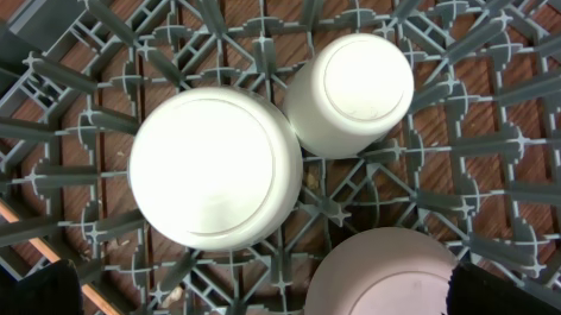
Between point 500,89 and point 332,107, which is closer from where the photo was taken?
point 332,107

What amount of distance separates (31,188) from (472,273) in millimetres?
346

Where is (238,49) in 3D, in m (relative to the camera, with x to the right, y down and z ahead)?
(-0.036, -0.091, 0.320)

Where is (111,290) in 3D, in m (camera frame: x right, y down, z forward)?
(-0.140, 0.110, 0.316)

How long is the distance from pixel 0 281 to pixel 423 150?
1.156ft

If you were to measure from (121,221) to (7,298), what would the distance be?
20.1cm

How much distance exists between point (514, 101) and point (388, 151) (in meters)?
0.104

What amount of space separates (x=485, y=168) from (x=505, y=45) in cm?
9.8

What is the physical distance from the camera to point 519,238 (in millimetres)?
307

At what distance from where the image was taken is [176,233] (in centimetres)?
23.2

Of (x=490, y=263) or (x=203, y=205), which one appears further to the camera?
(x=490, y=263)

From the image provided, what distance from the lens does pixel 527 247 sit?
0.298m

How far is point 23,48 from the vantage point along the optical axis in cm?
29.4

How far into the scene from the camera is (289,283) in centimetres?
29.8

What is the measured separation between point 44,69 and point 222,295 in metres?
0.213

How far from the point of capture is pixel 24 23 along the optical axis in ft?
0.899

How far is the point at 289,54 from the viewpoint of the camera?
32.4 centimetres

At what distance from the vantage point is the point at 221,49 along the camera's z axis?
1.048 feet

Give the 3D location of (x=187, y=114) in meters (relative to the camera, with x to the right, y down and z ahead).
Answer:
(-0.057, -0.026, 0.230)

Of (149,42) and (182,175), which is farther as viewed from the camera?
(149,42)

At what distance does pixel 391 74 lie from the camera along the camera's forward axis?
0.701 feet
